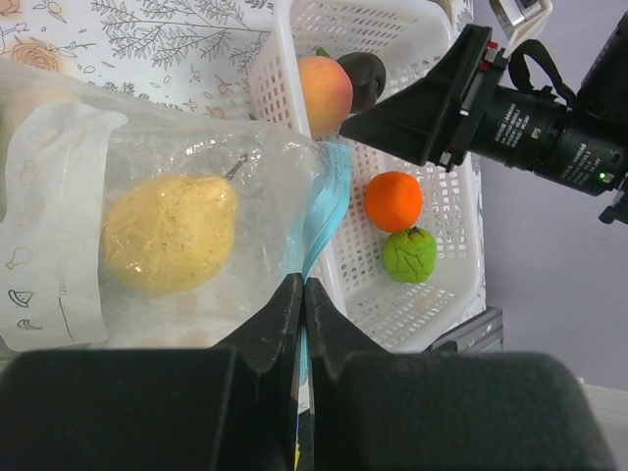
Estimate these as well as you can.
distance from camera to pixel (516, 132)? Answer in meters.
Depth: 0.274 m.
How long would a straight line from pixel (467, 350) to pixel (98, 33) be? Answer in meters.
It's about 0.711 m.
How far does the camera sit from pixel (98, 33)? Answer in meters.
Around 0.289 m.
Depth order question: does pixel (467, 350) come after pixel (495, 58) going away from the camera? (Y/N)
Y
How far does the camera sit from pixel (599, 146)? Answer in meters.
Looks like 0.258 m.
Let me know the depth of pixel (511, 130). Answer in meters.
0.274 m or so.
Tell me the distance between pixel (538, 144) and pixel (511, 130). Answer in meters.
I'd say 0.021 m.
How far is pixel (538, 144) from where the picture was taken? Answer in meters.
Close to 0.272 m.
